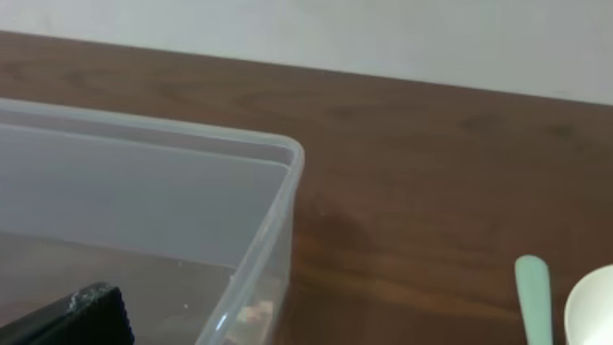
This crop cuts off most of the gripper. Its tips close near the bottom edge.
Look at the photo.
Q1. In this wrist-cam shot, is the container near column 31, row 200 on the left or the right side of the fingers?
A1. left

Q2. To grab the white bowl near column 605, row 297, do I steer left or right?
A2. right

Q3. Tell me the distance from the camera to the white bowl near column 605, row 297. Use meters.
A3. about 0.287m

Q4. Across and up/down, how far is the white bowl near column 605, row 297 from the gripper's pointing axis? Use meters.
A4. 0.127m to the right, 0.125m down

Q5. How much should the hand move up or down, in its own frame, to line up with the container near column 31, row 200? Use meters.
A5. 0.103m down

